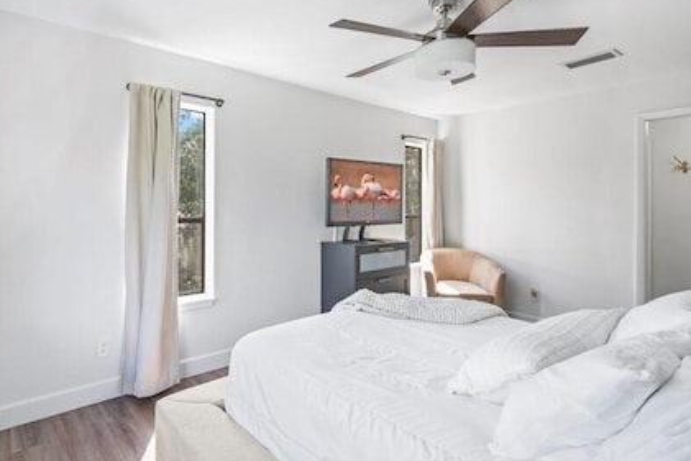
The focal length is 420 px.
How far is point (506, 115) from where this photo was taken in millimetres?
4929

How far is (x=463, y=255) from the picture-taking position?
502cm

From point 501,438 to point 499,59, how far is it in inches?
117

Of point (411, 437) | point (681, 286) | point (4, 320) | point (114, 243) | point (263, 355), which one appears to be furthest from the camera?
point (681, 286)

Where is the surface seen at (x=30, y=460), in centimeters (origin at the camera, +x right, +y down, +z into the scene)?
(-163, 118, 208)

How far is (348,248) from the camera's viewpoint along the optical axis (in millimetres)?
3904

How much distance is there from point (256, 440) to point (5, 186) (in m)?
2.04

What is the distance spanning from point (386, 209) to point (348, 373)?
2.92 m

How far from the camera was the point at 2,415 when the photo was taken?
232cm

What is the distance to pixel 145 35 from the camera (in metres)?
2.64

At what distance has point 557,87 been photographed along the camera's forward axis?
418 centimetres

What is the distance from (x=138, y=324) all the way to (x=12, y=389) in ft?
2.53

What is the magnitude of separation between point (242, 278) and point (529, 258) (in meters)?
3.14

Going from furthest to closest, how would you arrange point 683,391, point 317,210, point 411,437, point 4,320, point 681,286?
point 681,286
point 317,210
point 4,320
point 411,437
point 683,391

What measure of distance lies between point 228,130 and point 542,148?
130 inches

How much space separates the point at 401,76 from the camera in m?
3.71

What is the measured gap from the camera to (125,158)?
275 centimetres

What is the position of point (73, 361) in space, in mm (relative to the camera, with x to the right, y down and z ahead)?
(-1766, 846, 2599)

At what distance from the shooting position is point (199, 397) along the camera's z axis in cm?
203

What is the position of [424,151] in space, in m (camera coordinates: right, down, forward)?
(0.95, -0.99, 5.32)

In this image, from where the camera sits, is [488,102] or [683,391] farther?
[488,102]

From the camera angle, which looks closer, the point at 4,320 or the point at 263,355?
the point at 263,355

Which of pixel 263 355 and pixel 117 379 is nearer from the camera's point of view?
pixel 263 355
